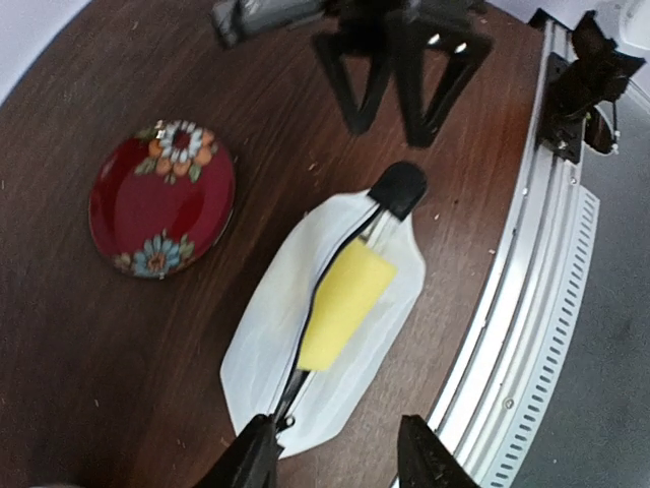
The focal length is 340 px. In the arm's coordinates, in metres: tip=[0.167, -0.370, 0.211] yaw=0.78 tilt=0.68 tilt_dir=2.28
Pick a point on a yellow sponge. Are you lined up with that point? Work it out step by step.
Yellow sponge: at (360, 275)
Spot straight below the gripper: (325, 381)
Offset right in the image ~ 0.019 m
Offset up in the image ~ 0.066 m
Image right, in the arm's axes = (cos(yaw), sin(yaw)) = (cos(0.78), sin(0.78)) = (0.711, 0.703)
Image up, in the arm's axes = (-sin(yaw), cos(yaw)) = (-0.703, 0.711)
Move = offset right * image right + offset up * image up = 0.019 * (0.711, 0.703) + 0.066 * (-0.703, 0.711) = (-0.033, 0.060) m
Target = tip + move = (0.167, -0.370) + (-0.033, 0.060) = (0.134, -0.310) m
Distance to move = sqrt((-0.033)**2 + 0.060**2) = 0.068 m
Lined up (within 0.02 m)? 0.068 >= 0.02, so no
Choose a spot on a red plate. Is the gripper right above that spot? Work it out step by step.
Red plate: at (164, 190)
Spot straight below the gripper: (325, 381)
Offset right in the image ~ -0.158 m
Offset up in the image ~ 0.160 m
Image right, in the arm's axes = (cos(yaw), sin(yaw)) = (cos(0.78), sin(0.78)) = (0.711, 0.703)
Image up, in the arm's axes = (-sin(yaw), cos(yaw)) = (-0.703, 0.711)
Move = offset right * image right + offset up * image up = -0.158 * (0.711, 0.703) + 0.160 * (-0.703, 0.711) = (-0.225, 0.003) m
Target = tip + move = (0.167, -0.370) + (-0.225, 0.003) = (-0.058, -0.367) m
Distance to move = sqrt((-0.225)**2 + 0.003**2) = 0.225 m
Lined up (within 0.02 m)? 0.225 >= 0.02, so no
